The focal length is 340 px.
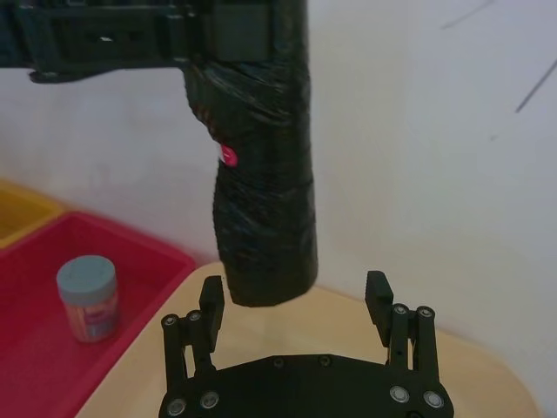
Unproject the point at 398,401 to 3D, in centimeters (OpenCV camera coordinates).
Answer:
(3.3, 5.4, 9.5)

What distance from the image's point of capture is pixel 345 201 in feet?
1.052

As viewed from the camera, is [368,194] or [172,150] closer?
[368,194]

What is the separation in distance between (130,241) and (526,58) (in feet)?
1.299

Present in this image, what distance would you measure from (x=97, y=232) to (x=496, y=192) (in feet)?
1.351

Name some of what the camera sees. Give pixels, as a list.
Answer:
- small red-and-white label [228,156]

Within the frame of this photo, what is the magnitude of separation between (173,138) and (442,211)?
0.882ft

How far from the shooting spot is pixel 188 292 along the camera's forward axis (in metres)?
0.351

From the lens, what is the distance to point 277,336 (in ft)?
1.286

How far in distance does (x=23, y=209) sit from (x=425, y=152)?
0.462 metres

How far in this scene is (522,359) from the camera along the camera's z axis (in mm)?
329

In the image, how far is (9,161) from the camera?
43.6 centimetres

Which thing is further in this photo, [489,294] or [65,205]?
[65,205]

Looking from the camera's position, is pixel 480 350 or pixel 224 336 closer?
pixel 480 350

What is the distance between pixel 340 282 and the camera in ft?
1.201

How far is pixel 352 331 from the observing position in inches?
14.66

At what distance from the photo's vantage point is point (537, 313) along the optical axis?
0.305 metres

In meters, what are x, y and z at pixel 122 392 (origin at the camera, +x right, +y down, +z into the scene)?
(-0.123, 0.142, 0.263)
